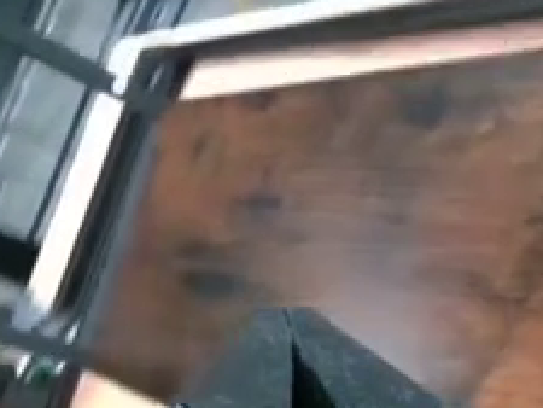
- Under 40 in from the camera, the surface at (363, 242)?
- yes
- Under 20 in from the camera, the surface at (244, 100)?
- no
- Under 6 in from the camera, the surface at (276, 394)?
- yes
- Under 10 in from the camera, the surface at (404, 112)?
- no
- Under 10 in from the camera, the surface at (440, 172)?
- no
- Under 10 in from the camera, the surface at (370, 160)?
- no
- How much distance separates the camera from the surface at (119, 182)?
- 30.2 in
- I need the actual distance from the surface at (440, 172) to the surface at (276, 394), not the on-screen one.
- 16.7 in
